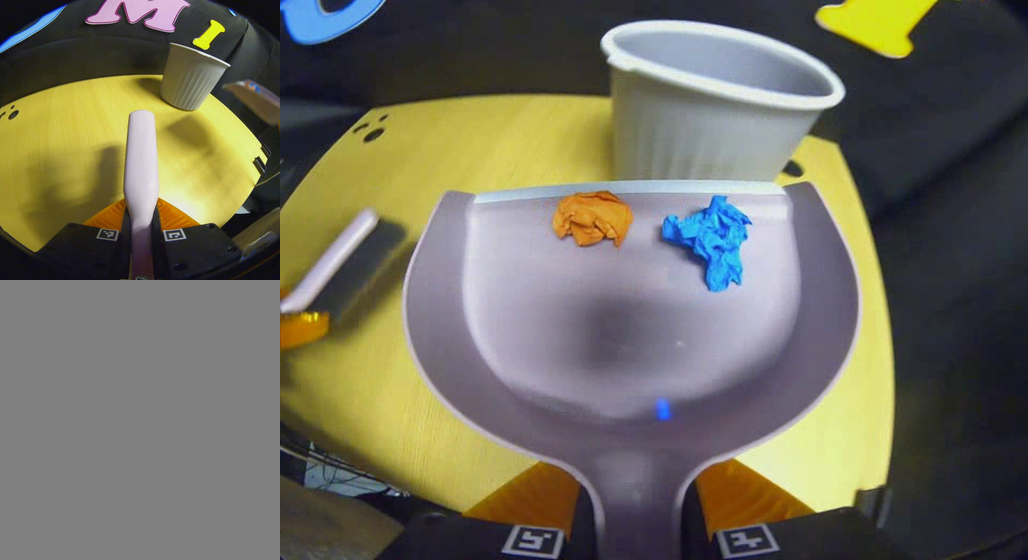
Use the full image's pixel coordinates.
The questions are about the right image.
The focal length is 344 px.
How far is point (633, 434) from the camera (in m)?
0.14
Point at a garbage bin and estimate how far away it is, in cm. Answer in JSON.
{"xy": [716, 107], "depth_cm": 19.8}
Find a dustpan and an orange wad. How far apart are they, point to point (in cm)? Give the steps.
Dustpan: at (636, 326), depth ≈ 17.3 cm
Orange wad: at (592, 219), depth ≈ 18.0 cm
Offset across the image ≈ 6.8 cm
Depth offset = 18.0 − 17.3 = 0.7 cm
Total distance = √(offset across the image² + depth offset²) = √(6.8² + 0.7²) = 6.8 cm
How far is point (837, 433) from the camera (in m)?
0.32
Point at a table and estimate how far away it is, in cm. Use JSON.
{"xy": [461, 155], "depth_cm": 47.4}
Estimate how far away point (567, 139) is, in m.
0.49
